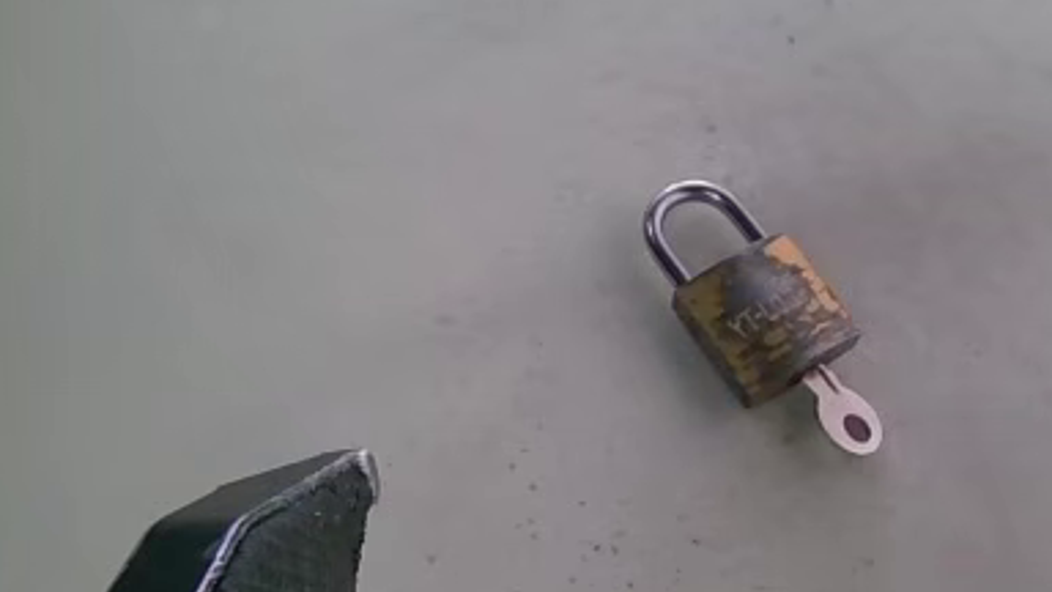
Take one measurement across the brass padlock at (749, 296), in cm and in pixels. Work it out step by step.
Actual size ≈ 5.9 cm
Edge pixels: (669, 189), (867, 452)
Apparent size = √((867 − 669)² + (452 − 189)²) = 329 px
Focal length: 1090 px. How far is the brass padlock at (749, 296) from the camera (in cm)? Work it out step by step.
Distance = focal length × actual size / apparent size = 1090 × 5.9 / 329 = 19.5 cm
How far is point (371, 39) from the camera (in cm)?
20.5
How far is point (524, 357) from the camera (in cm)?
18.4
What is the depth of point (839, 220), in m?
0.199
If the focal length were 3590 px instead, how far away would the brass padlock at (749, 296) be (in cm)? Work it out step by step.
Distance = focal length × actual size / apparent size = 3590 × 5.9 / 329 = 64.4 cm
